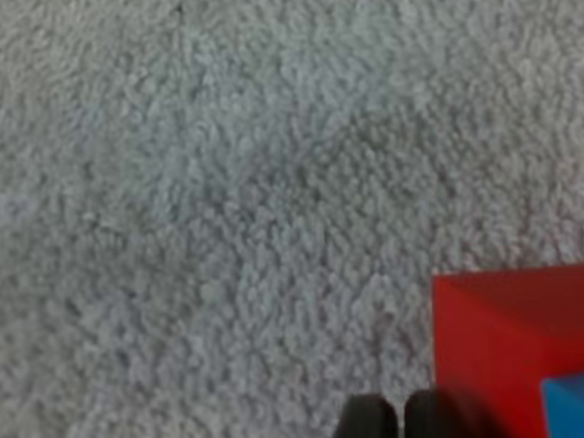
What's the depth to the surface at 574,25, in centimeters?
13.0 centimeters, roughly.
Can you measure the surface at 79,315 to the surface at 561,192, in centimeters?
I'd say 7.8 centimeters.
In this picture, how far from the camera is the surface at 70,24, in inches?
That's 5.6 inches.
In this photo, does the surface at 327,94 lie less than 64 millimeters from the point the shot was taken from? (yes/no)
no
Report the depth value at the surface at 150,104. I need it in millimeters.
The camera is 141 millimeters from the surface at 150,104.
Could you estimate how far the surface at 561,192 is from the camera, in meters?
Somewhere near 0.133 meters.
